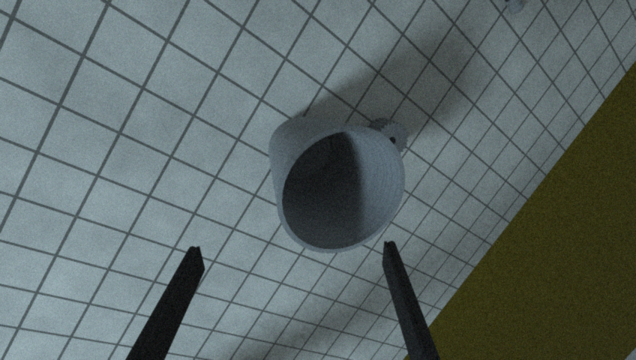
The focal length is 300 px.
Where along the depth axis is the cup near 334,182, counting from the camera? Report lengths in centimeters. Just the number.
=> 24.4
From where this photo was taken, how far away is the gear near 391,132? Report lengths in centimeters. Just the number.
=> 25.4
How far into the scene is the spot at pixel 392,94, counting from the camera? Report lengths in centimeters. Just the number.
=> 26.5
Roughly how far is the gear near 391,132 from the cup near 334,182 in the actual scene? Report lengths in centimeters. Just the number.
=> 6.5
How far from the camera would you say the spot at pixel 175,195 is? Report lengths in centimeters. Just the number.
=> 23.7
